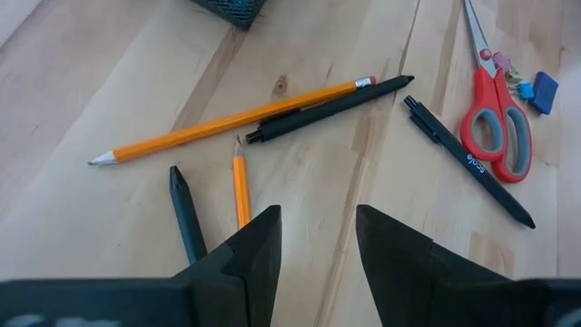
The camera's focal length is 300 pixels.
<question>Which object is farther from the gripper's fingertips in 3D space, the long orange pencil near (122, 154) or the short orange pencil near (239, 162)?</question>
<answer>long orange pencil</answer>
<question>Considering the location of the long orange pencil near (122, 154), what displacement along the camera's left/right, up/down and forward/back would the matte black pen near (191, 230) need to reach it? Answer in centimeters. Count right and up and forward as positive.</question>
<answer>[-3.6, 3.8, 0.1]</answer>
